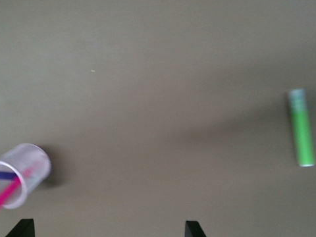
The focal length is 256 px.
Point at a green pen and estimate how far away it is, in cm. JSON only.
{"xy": [302, 137], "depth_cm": 41.2}
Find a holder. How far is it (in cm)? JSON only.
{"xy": [26, 169], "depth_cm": 44.3}
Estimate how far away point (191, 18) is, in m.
0.395
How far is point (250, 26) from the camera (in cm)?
38.4
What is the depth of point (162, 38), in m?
0.411
